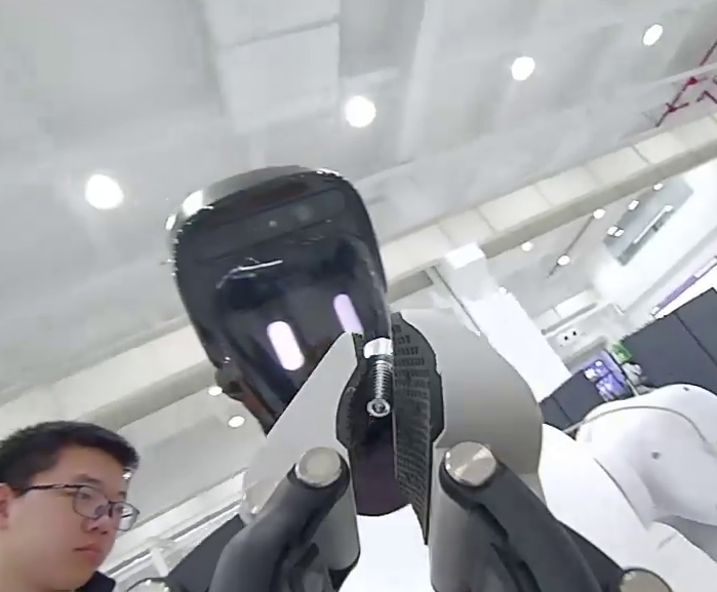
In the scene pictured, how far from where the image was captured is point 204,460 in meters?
5.740

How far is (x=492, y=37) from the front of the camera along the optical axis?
4543 millimetres

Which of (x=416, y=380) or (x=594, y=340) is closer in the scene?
(x=416, y=380)

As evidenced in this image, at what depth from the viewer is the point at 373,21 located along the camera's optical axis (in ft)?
13.403

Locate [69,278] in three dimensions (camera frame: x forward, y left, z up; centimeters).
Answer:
(460.8, 253.4, 12.8)

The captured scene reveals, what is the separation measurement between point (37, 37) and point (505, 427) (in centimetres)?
406.2

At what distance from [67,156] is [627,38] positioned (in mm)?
5416

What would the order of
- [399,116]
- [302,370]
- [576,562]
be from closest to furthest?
[576,562] → [302,370] → [399,116]

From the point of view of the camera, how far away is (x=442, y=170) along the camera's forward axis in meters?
5.624

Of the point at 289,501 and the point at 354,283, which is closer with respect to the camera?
the point at 289,501

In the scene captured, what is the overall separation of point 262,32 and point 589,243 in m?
5.337

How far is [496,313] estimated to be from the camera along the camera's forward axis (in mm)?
5776

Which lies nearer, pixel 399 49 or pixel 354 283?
pixel 354 283

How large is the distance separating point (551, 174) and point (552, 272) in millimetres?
1545

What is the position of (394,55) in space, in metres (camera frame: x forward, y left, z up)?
(4.383, -0.271, 2.036)

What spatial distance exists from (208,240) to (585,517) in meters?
0.303

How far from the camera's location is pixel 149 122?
394.1 centimetres

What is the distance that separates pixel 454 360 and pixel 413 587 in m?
0.232

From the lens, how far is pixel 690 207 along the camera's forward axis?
6.390 meters

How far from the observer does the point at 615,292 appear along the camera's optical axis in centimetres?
670.7

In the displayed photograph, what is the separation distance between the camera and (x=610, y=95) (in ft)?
18.843

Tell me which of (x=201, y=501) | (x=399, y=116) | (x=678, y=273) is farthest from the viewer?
(x=678, y=273)

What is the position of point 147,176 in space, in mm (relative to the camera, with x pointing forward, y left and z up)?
(4225, 1695, 921)
